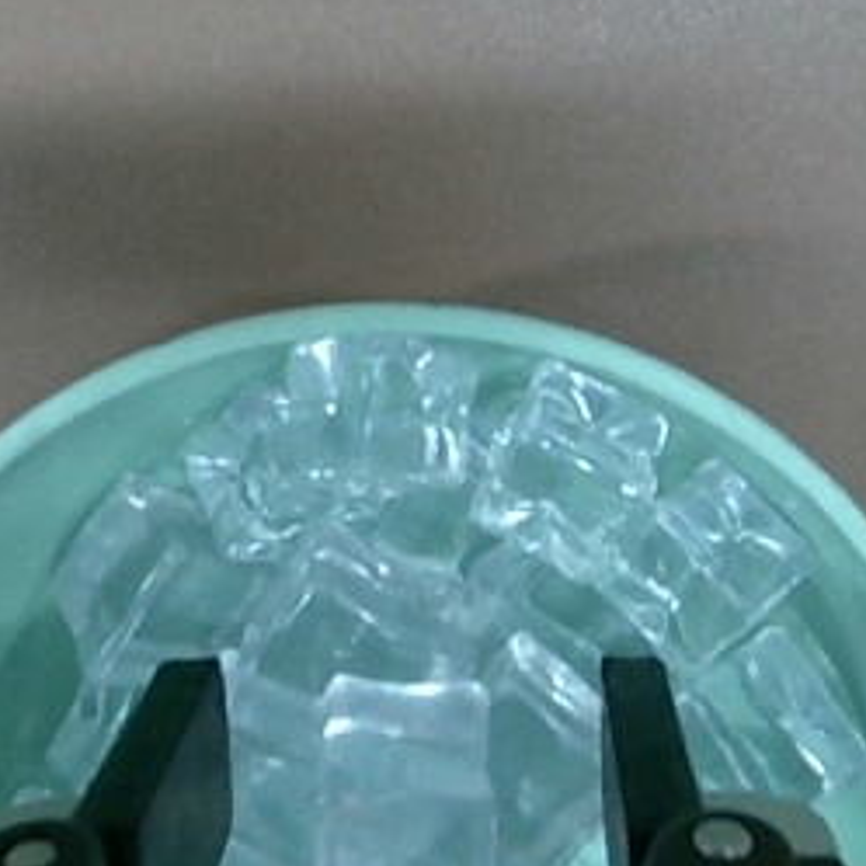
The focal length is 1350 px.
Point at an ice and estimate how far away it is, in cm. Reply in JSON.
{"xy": [579, 443], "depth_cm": 17.2}
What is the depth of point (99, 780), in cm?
13.0
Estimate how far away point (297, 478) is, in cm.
17.8
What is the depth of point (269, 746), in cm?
17.7
